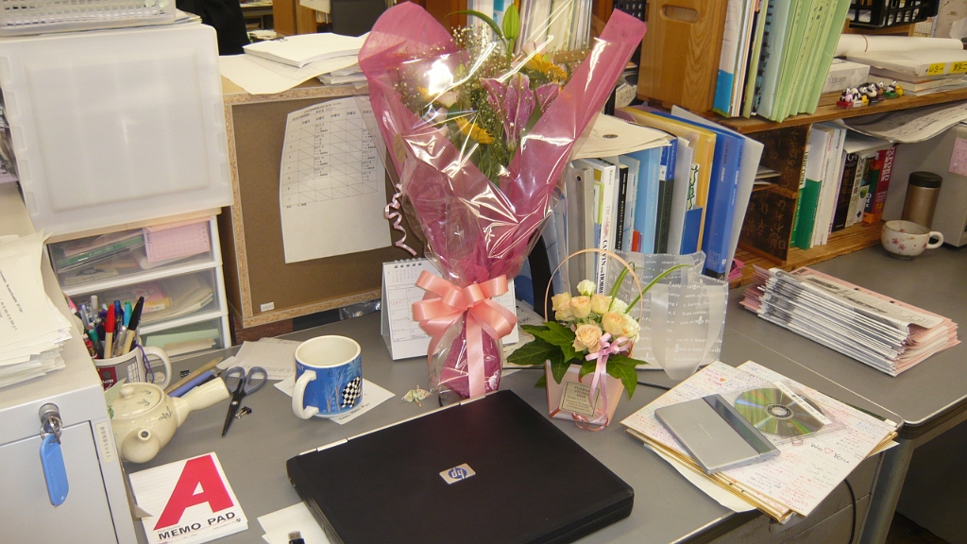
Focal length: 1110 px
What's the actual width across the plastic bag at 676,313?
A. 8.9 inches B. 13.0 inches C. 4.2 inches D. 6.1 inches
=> D
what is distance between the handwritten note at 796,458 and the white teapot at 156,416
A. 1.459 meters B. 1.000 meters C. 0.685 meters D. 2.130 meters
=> C
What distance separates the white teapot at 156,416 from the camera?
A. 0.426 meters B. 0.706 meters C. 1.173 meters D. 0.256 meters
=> C
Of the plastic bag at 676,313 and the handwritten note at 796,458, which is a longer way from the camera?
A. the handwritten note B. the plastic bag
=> B
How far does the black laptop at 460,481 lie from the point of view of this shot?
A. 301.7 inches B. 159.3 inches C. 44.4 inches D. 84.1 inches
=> C
